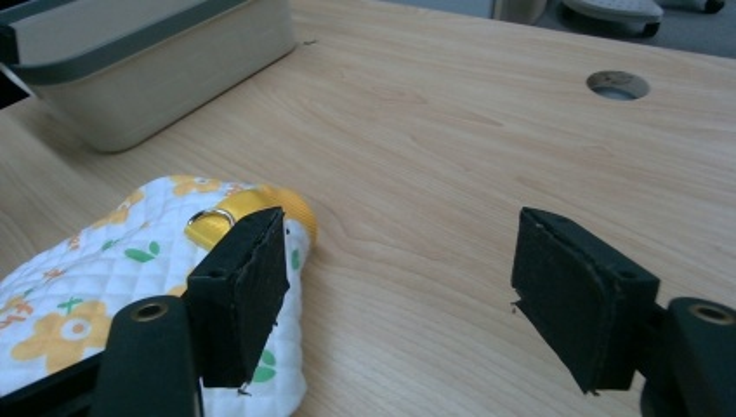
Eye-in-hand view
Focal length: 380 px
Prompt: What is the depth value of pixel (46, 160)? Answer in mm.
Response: about 344mm

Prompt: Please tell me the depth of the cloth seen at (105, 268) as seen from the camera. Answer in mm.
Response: about 165mm

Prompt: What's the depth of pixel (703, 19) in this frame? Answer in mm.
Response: about 1422mm

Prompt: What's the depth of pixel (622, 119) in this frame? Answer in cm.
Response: about 29.6cm

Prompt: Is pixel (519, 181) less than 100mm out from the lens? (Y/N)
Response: N

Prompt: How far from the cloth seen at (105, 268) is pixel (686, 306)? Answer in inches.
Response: about 7.8in

